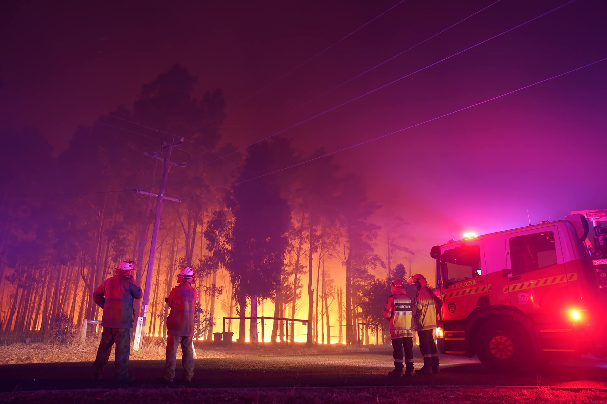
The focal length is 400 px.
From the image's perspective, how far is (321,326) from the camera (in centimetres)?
4694

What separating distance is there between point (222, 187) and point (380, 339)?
108 ft

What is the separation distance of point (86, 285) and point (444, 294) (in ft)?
111

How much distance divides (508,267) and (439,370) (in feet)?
9.40

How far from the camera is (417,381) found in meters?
7.04

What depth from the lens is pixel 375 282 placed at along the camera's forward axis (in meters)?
35.1

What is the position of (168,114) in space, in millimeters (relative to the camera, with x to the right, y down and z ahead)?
(-10998, -7072, 32875)

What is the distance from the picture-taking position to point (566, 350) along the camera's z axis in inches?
291

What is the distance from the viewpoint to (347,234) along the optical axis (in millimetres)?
42594

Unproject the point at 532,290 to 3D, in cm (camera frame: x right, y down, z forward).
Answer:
(456, 175, 806)

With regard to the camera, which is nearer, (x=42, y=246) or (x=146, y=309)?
(x=146, y=309)

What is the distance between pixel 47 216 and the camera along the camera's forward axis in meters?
39.8

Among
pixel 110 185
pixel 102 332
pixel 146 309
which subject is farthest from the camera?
pixel 110 185

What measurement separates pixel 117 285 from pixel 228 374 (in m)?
2.91

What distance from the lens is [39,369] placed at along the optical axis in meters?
8.18

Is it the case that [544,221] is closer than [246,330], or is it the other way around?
[544,221]

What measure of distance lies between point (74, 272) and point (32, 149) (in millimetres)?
19139

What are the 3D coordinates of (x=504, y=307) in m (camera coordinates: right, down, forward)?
(4.12, 2.17, 8.31)

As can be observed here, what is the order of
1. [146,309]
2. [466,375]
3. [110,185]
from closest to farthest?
1. [466,375]
2. [146,309]
3. [110,185]

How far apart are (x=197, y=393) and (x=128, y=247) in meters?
41.0

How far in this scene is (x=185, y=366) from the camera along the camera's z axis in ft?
22.0

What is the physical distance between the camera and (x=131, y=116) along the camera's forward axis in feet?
113

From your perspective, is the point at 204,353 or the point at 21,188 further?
the point at 21,188
